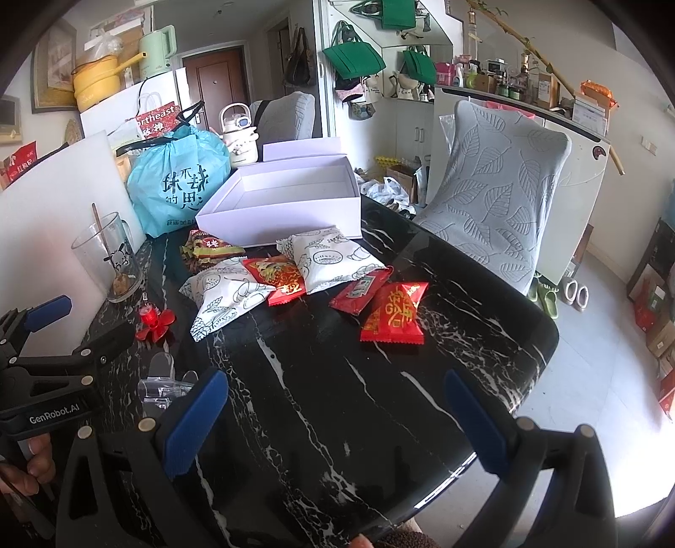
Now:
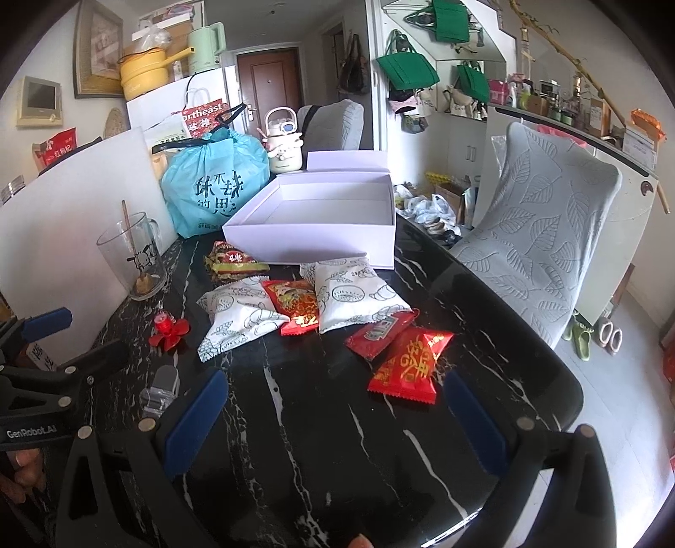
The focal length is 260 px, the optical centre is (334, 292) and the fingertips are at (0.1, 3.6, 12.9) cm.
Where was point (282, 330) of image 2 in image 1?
[269, 300]
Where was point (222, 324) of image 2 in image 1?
[212, 301]
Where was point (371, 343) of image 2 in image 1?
[355, 300]
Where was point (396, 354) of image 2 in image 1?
[380, 305]
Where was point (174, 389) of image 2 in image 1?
[171, 375]
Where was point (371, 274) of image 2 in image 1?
[345, 239]
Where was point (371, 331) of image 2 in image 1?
[352, 291]
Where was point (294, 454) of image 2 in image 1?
[303, 412]
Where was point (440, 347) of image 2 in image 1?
[418, 296]
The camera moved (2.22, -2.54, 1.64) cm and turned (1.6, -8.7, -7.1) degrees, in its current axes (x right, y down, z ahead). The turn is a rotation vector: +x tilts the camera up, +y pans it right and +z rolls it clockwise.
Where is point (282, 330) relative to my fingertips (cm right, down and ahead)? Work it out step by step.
Match in image 1: (269, 300)
Lens distortion: small
Corrected for the turn = (269, 300) rotated by (-1.6, 8.7, 7.1) degrees = (309, 301)
Parallax in y = 301 - 330 = -29 px
Pixels from centre = 301 - 292 = 9 px
Depth = (focal length × move down - pixels from centre × move ahead) / parallax = (260 × (-2.54) - 9 × 1.64) / (-29) = (-660.4 - 14.76) / (-29) = -675.16 / (-29) = 23.3 cm
Right of the camera ≈ -4.8 cm
Down from the camera ≈ 3.5 cm
Offset = (right, down, depth) - fingertips = (-4.8, 3.5, 23.3) - (0.1, 3.6, 12.9) = (-4.9, -0.1, 10.4) cm
Is that point where the fingertips would close? no
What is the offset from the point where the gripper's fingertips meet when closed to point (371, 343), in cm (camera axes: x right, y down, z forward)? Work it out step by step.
Match in image 1: (355, 300)
Lens distortion: small
Corrected for the turn = (355, 300) rotated by (-1.6, 8.7, 7.1) degrees = (394, 313)
Parallax in y = 313 - 343 = -30 px
Pixels from centre = 313 - 292 = 21 px
Depth = (focal length × move down - pixels from centre × move ahead) / parallax = (260 × (-2.54) - 21 × 1.64) / (-30) = (-660.4 - 34.44) / (-30) = -694.84 / (-30) = 23.2 cm
Right of the camera ≈ 3.4 cm
Down from the camera ≈ 4.7 cm
Offset = (right, down, depth) - fingertips = (3.4, 4.7, 23.2) - (0.1, 3.6, 12.9) = (3.3, 1.1, 10.3) cm
Is that point where the fingertips would close? no
